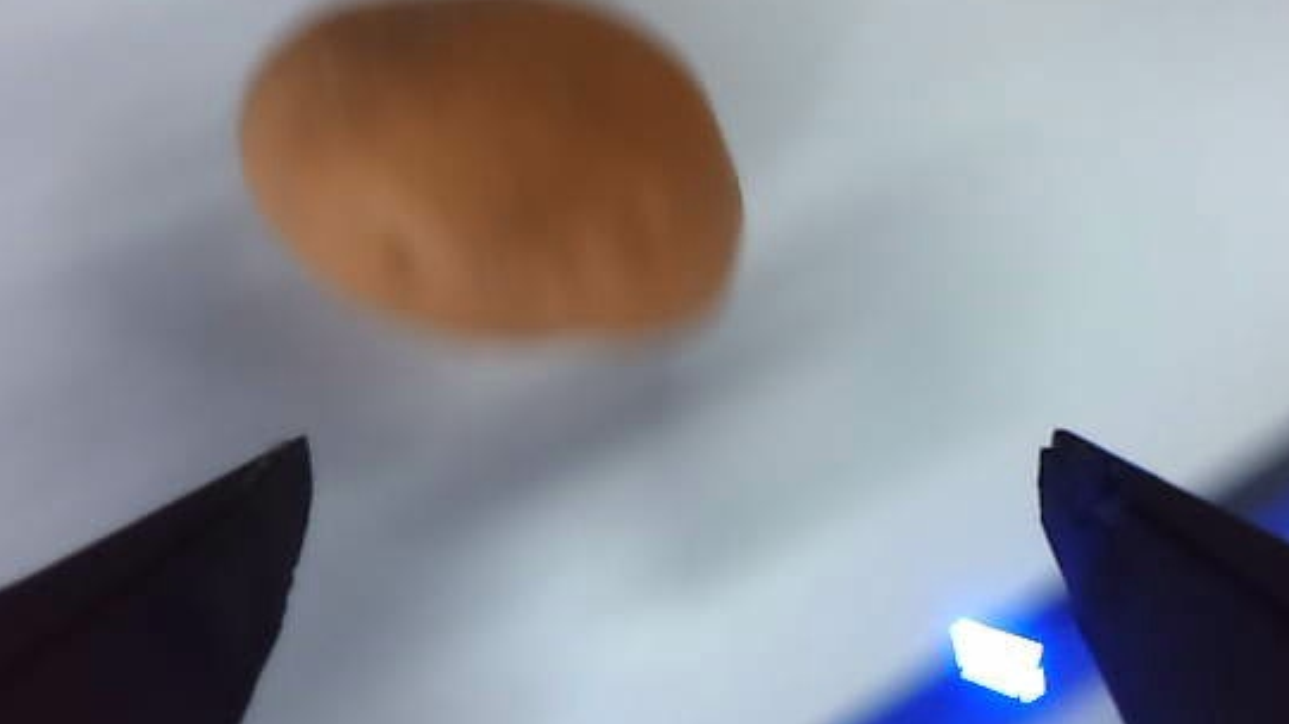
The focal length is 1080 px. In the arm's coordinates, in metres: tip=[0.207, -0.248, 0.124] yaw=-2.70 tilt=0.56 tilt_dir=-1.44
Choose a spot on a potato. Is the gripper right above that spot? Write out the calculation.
Potato: pixel (492, 160)
Where the gripper would land: (593, 462)
Gap right in the image ≈ -0.023 m
Gap up in the image ≈ 0.047 m
Image right, in the arm's axes = (cos(yaw), sin(yaw)) = (cos(-2.70), sin(-2.70)) = (-0.904, -0.427)
Image up, in the arm's axes = (-sin(yaw), cos(yaw)) = (0.427, -0.904)
Move = gap right × image right + gap up × image up = -0.023 × (-0.904, -0.427) + 0.047 × (0.427, -0.904) = (0.041, -0.033) m
Target = tip + move = (0.207, -0.248) + (0.041, -0.033) = (0.248, -0.281) m
Distance to move = √(0.041² + (-0.033)²) = 0.053 m
Lined up (within 0.02 m)? 0.053 ≥ 0.02, so no
